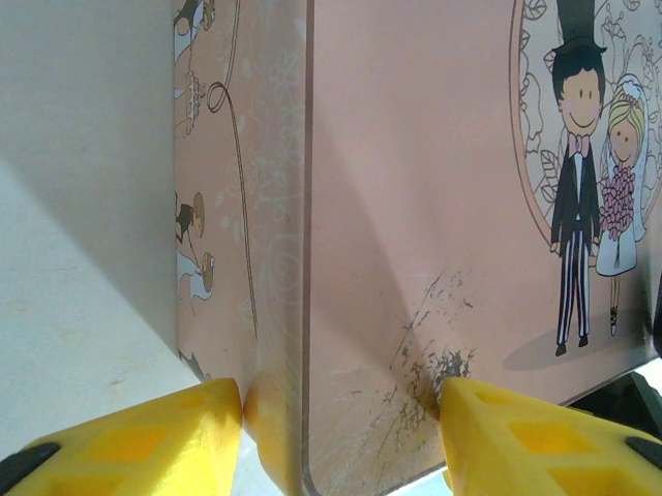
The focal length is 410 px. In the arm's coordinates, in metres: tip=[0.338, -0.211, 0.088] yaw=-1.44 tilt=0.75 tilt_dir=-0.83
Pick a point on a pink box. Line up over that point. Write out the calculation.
Pink box: at (414, 207)
Going straight down, the gripper lands at: (338, 398)
Offset right in the image ≈ 0.009 m
Offset up in the image ≈ 0.043 m
Image right, in the arm's axes = (cos(yaw), sin(yaw)) = (cos(-1.44), sin(-1.44)) = (0.130, -0.991)
Image up, in the arm's axes = (-sin(yaw), cos(yaw)) = (0.991, 0.130)
Move = offset right × image right + offset up × image up = 0.009 × (0.130, -0.991) + 0.043 × (0.991, 0.130) = (0.044, -0.003) m
New position = tip + move = (0.338, -0.211) + (0.044, -0.003) = (0.382, -0.214) m
Distance to move = √(0.044² + (-0.003)²) = 0.044 m
Already lined up (within 0.02 m)? 0.044 ≥ 0.02, so no
